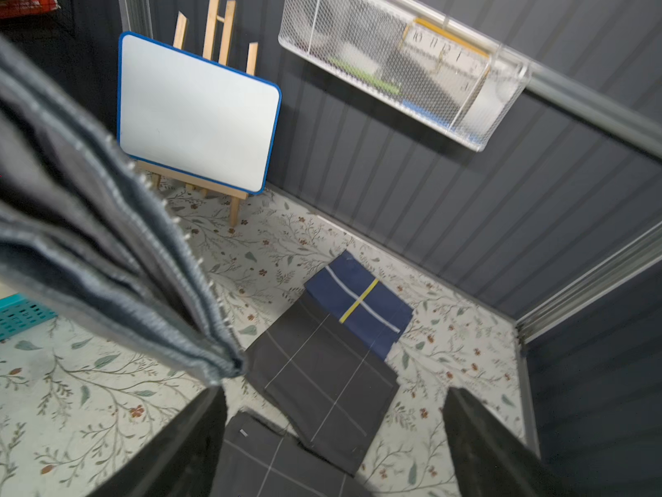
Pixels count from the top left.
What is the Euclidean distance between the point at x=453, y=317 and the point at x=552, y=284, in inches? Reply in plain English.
Measured in 3D, the distance from the point at x=453, y=317 to the point at x=552, y=284 is 9.8 inches.

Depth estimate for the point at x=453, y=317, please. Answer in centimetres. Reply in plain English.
Along the camera's viewing axis, the point at x=453, y=317 is 67.3 centimetres out.

